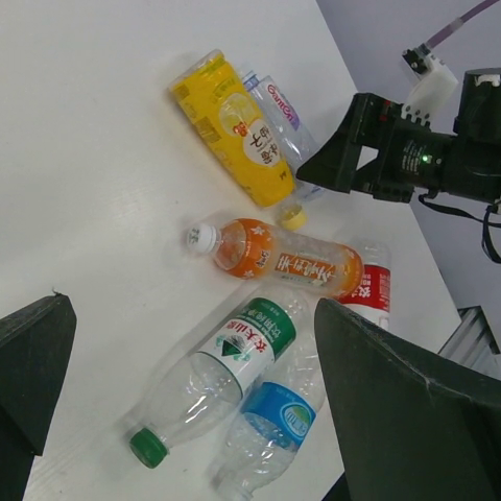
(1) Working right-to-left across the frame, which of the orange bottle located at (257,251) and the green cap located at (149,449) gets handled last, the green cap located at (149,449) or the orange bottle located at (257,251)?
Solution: The green cap
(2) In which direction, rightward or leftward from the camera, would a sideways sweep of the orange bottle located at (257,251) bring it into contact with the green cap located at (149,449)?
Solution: Leftward
